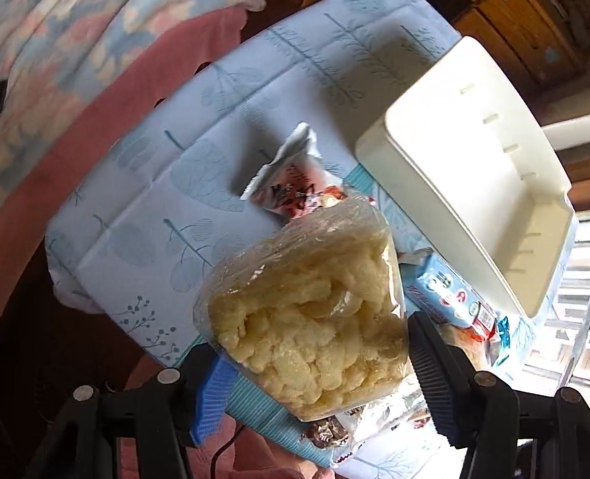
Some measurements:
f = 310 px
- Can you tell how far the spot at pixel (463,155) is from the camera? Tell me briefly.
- 38.0 centimetres from the camera.
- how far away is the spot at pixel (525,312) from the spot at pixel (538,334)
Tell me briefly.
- approx 19.1 centimetres
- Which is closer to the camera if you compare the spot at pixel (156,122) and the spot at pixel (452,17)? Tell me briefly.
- The nearer one is the spot at pixel (156,122).
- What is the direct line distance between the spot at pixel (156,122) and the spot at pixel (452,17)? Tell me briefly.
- Estimated: 94.3 centimetres.
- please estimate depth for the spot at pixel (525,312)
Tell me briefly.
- Somewhere near 31.1 centimetres.
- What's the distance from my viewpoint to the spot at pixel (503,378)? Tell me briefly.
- The depth is 38.6 centimetres.
